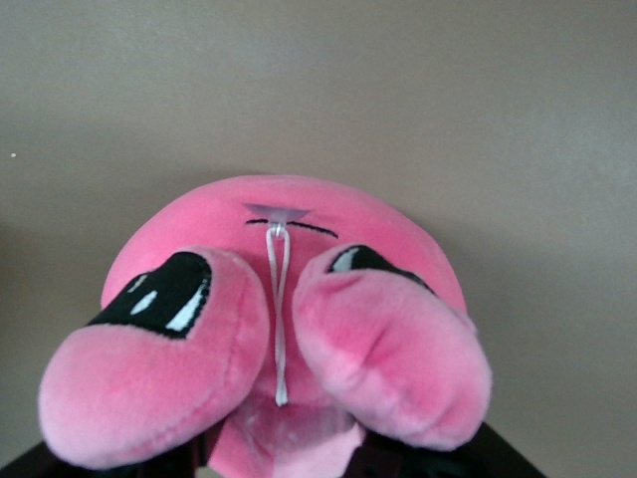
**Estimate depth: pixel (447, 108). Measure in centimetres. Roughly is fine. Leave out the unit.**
24

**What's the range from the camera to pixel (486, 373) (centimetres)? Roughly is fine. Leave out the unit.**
10

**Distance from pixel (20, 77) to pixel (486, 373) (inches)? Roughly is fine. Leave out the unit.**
12

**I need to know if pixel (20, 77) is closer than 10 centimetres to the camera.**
nope

